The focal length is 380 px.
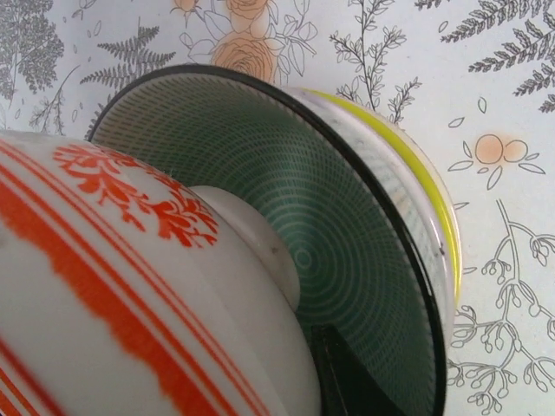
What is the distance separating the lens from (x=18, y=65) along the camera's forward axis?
0.890 feet

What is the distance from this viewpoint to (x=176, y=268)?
0.062 meters

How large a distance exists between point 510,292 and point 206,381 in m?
0.159

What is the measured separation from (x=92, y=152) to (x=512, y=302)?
178 mm

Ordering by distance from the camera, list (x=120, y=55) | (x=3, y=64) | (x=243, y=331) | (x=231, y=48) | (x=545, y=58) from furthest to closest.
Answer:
(x=3, y=64) > (x=120, y=55) > (x=231, y=48) > (x=545, y=58) > (x=243, y=331)

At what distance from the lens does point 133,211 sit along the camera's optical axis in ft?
0.214

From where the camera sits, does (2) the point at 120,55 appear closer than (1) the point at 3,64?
Yes

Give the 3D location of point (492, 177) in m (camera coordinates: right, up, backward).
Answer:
(0.095, 0.014, -0.164)

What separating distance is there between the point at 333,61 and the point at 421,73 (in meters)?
0.042

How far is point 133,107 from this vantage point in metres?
0.098

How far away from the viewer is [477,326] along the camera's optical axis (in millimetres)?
174

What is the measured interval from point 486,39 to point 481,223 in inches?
3.13

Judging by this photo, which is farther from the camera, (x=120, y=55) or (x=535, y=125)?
(x=120, y=55)

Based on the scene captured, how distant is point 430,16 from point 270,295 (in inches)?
6.04

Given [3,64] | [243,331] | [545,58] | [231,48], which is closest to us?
[243,331]

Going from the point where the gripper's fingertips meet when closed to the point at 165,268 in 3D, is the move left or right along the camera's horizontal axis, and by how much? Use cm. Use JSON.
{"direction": "left", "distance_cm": 2.0}

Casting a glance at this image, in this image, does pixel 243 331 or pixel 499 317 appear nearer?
pixel 243 331

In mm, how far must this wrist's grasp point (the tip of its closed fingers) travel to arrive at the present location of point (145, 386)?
47

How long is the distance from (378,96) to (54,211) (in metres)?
0.155

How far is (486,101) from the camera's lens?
162 millimetres

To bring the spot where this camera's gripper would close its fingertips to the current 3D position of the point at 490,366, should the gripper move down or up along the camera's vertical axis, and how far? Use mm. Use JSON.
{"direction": "down", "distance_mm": 40}

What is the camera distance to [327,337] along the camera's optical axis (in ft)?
0.260

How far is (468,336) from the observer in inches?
6.91

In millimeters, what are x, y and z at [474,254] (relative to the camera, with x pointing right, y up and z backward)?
(90, -21, -170)

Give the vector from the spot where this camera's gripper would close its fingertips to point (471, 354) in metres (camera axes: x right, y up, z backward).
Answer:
(0.090, -0.035, -0.081)

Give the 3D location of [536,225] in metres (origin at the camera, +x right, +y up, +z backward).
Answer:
(0.111, -0.008, -0.160)

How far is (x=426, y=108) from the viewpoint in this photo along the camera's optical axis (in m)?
0.171
